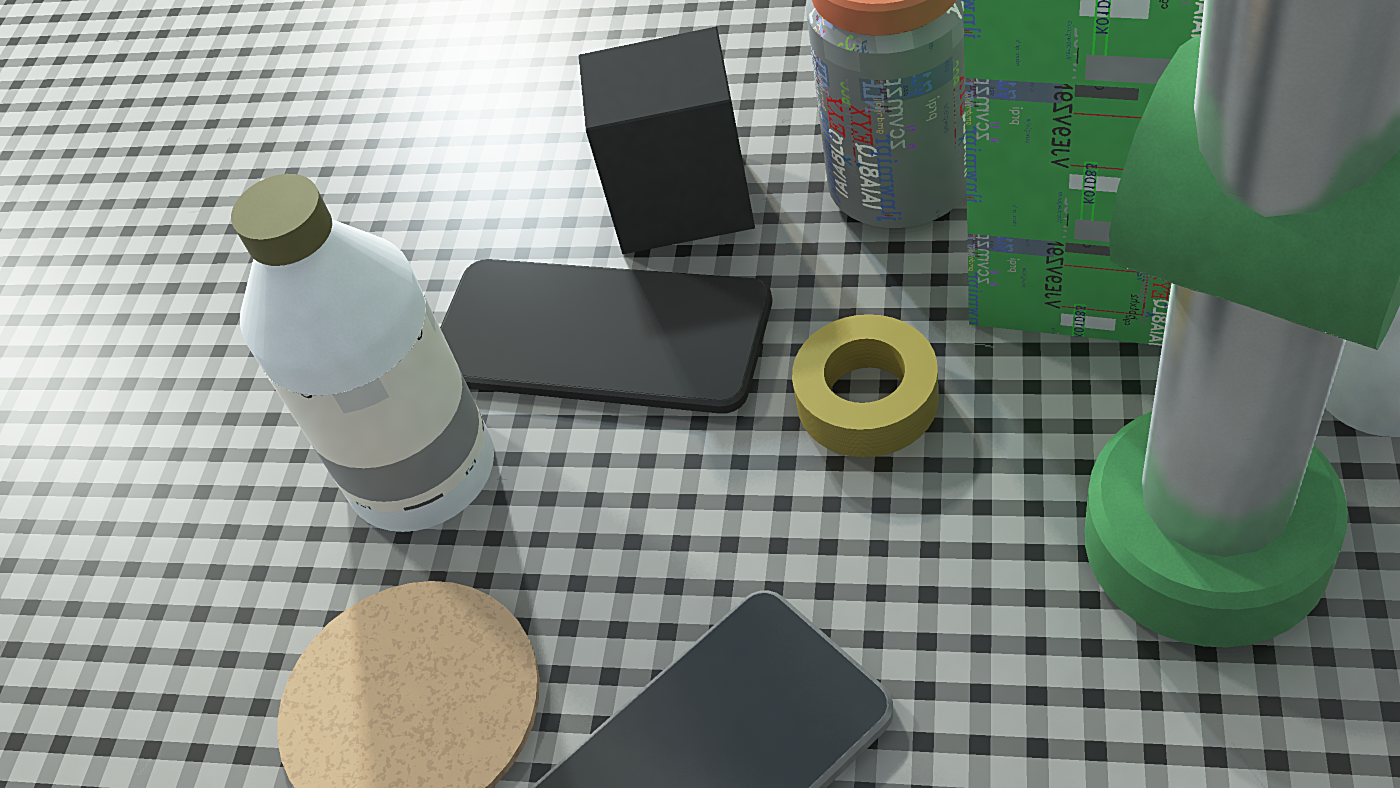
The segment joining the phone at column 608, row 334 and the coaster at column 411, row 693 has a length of 17.3 cm.
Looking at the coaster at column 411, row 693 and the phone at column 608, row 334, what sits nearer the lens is the coaster.
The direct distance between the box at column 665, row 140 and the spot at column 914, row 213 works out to 11.2 cm.
